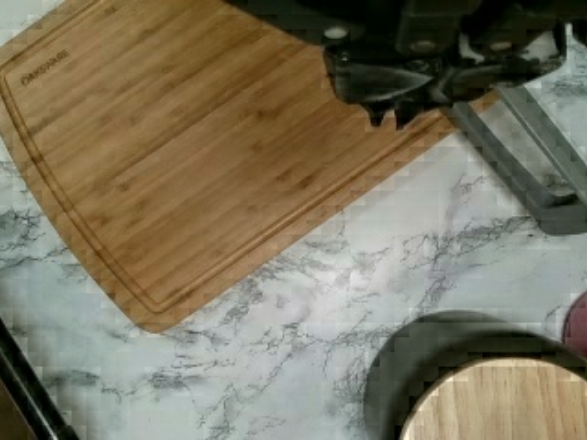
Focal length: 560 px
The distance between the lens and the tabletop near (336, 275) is 50 cm.
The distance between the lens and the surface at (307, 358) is 50 cm.
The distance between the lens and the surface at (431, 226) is 50 cm.
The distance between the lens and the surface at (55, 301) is 51 cm.
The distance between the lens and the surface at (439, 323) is 47 cm.
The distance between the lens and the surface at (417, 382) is 37 cm.
